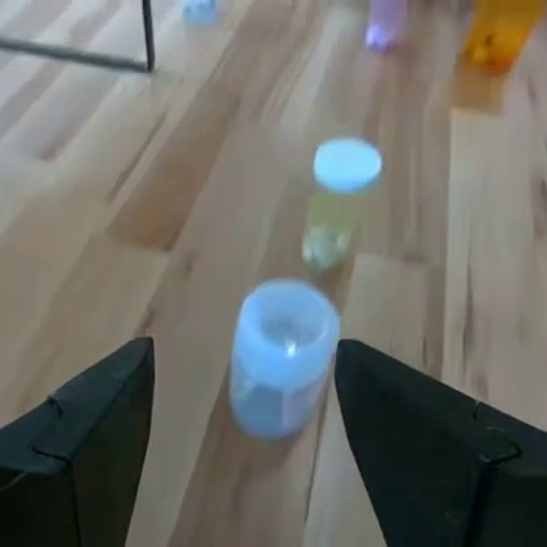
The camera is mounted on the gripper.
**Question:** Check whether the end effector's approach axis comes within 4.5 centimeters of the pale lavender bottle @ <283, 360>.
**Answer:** Yes.

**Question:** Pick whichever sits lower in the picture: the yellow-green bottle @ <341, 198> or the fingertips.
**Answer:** The fingertips are lower in the picture.

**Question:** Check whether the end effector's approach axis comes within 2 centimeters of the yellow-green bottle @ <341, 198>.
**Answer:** No.

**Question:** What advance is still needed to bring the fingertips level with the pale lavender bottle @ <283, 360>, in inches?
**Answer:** Roughly 1.5 inches ahead of the tips.

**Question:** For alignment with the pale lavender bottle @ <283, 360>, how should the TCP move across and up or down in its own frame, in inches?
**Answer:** Go 0.5 inches to the right and 0.8 inches down.

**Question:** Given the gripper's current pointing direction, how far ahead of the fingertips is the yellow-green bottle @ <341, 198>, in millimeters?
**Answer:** 105 millimeters along the approach axis.

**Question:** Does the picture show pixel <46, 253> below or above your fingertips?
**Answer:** Pixel <46, 253> appears above the fingertips in the picture.

